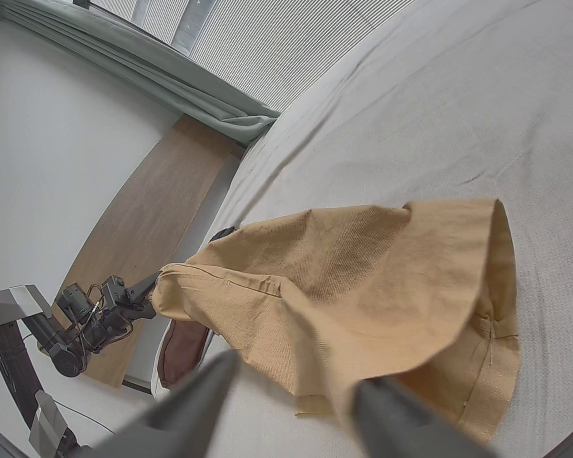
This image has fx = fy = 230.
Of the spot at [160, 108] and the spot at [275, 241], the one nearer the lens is the spot at [275, 241].
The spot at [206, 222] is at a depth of one hundred nineteen centimetres.
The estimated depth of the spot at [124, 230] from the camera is ninety-one centimetres.
